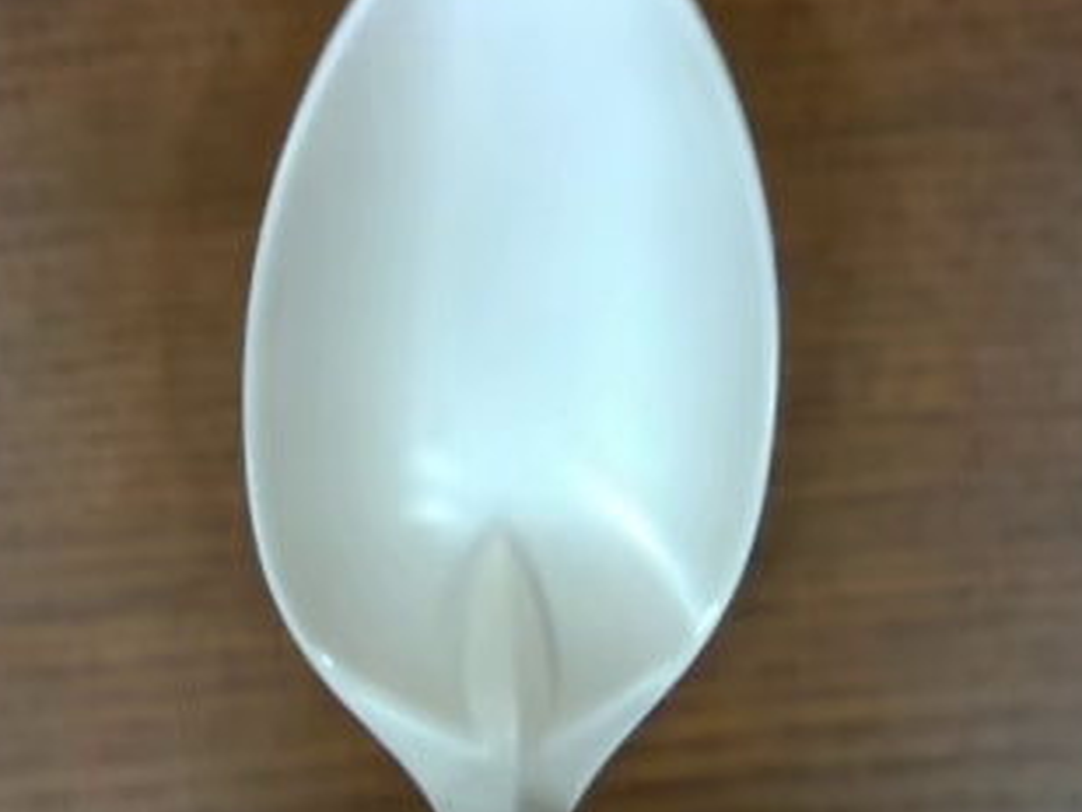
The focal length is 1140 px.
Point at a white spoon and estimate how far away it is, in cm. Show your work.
Pixel: (516, 260)
Edges: (246, 372), (775, 372)
Apparent size = 775 - 246 = 529 px
Actual size ≈ 4.0 cm
Distance = focal length · actual size / apparent size = 1140 · 4.0 / 529 = 8.6 cm
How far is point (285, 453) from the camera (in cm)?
8.6
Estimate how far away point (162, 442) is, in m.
0.091
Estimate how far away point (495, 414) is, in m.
0.085
